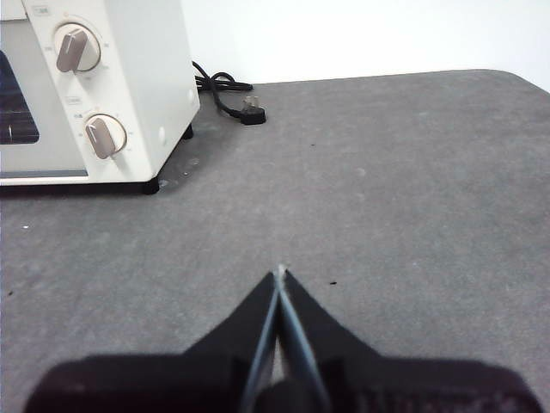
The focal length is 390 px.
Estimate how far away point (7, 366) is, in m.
0.24
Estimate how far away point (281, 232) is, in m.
0.34
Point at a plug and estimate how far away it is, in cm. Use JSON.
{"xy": [253, 115], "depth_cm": 55.8}
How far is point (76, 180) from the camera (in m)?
0.38
